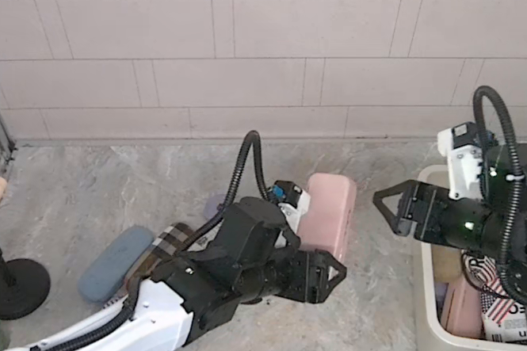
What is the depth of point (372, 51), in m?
1.103
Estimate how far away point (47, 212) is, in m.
1.101
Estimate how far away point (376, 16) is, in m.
1.050
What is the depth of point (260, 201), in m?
0.661
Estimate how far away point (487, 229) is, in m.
0.621
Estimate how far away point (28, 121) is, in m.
1.221
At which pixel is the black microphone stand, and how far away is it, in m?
(13, 290), 0.969 m
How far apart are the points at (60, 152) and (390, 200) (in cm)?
67.3
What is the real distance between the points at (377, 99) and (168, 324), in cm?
78.8
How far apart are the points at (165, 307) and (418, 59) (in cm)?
77.0
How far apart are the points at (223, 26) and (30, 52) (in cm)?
36.7
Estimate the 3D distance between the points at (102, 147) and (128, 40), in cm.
24.4
